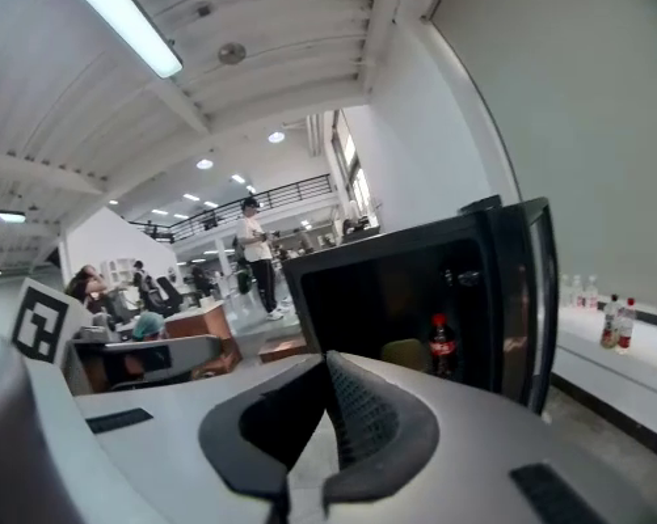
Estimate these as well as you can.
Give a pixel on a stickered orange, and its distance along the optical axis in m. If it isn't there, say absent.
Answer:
absent
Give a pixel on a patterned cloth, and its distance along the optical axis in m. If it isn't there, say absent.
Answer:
absent
Need depth of point x=227, y=364 from the camera. Answer in m. Answer in a sentence.
Answer:
From where the picture was taken, point x=227, y=364 is about 2.1 m away.
is there a bottle here
Answer:
yes
